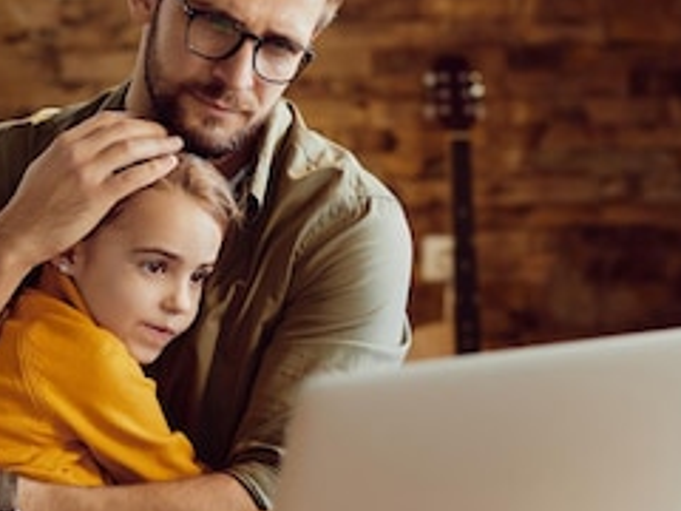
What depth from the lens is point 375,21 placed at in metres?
5.40

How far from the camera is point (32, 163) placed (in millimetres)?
2607

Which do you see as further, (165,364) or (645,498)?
(165,364)

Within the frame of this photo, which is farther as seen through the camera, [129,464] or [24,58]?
[24,58]

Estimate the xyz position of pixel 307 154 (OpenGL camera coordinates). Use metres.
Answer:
(-0.04, 0.11, -2.61)

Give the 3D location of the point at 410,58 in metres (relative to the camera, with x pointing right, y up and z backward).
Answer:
(0.16, 0.45, -5.43)

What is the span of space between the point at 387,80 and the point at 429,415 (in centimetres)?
389

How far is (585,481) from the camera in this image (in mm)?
1678

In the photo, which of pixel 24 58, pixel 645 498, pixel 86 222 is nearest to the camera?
pixel 645 498

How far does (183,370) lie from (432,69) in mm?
2706

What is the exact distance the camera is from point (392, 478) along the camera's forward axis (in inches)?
62.1

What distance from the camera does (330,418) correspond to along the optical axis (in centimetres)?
153

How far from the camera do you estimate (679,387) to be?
5.54ft

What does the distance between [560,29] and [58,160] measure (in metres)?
3.12

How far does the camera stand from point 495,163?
547 centimetres

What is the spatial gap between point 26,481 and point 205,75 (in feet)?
1.56

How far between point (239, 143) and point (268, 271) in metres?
0.14

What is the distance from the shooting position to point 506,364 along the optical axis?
1.58m

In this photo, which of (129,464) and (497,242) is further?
(497,242)

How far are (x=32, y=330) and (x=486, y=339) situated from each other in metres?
3.05

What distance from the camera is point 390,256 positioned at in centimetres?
257

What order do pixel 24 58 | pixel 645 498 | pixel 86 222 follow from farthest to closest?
pixel 24 58, pixel 86 222, pixel 645 498

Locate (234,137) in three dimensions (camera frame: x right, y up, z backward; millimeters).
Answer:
(-114, 126, -2571)
